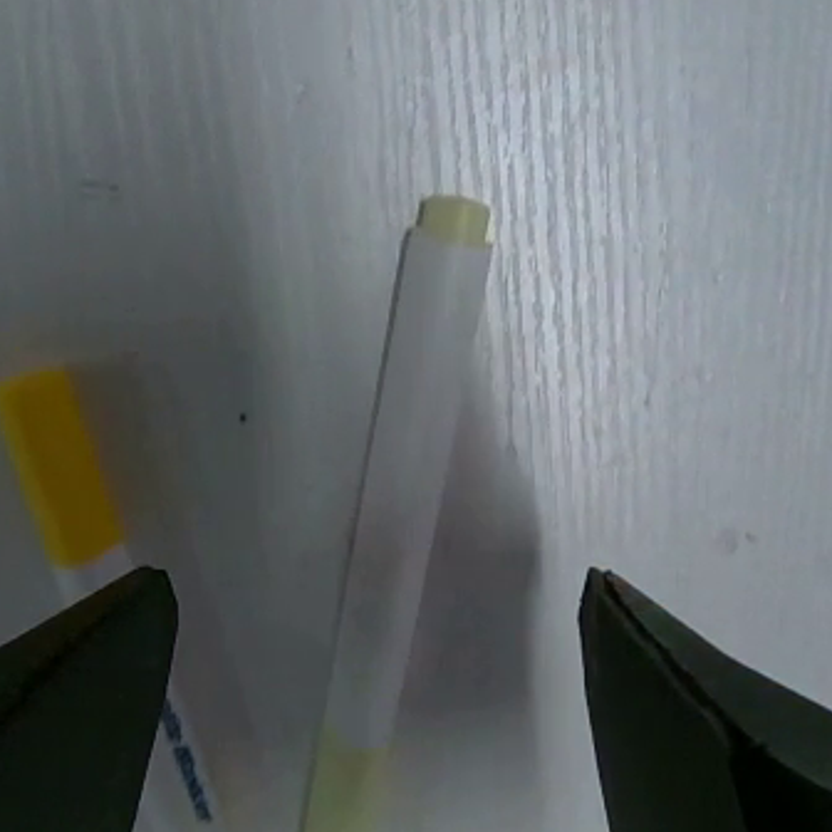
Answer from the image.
- How far across, left or right, is the yellow cap seen at (50, 446) from the jaws?
(A) 5.2 centimetres to the right (B) 5.2 centimetres to the left
- B
